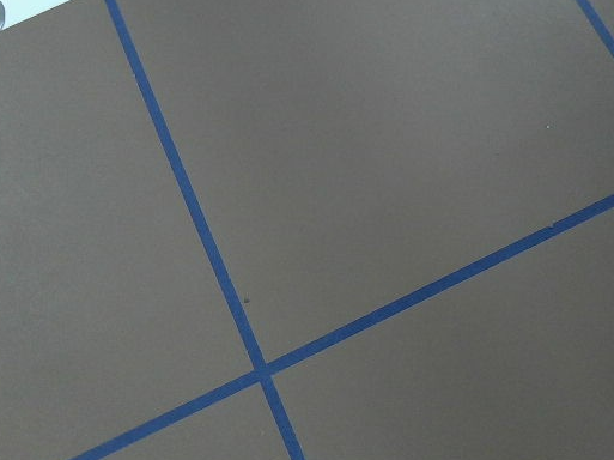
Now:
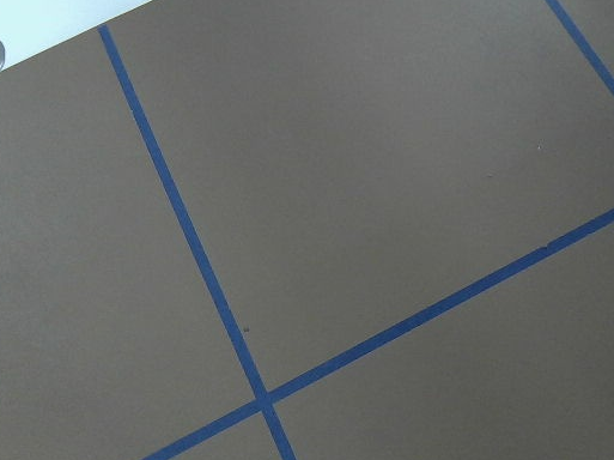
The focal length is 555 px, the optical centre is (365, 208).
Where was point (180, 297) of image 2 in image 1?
[180, 266]
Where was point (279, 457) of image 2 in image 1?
[276, 427]
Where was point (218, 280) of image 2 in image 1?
[219, 250]
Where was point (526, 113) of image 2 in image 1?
[536, 90]
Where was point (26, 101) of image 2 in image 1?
[26, 61]
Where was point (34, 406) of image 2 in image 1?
[30, 370]
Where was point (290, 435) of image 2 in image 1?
[288, 406]
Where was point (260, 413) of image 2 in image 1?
[258, 384]
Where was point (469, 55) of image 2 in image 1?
[481, 30]
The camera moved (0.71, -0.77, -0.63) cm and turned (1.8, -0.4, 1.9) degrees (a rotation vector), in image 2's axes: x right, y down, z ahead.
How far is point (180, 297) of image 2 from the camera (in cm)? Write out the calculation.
Same point in image 1: (180, 266)
Lens distortion: small
Corrected for the turn = (180, 266) rotated by (-1.8, 0.4, -1.9) degrees = (186, 290)
Parallax in y = 290 - 297 = -7 px, too small to triangulate
Depth: about 48.4 cm
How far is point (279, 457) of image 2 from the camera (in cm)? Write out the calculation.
Same point in image 1: (276, 427)
Lens distortion: small
Corrected for the turn = (276, 427) rotated by (-1.8, 0.4, -1.9) degrees = (287, 450)
Parallax in x = 287 - 279 = 8 px, too small to triangulate
Depth: about 44.6 cm
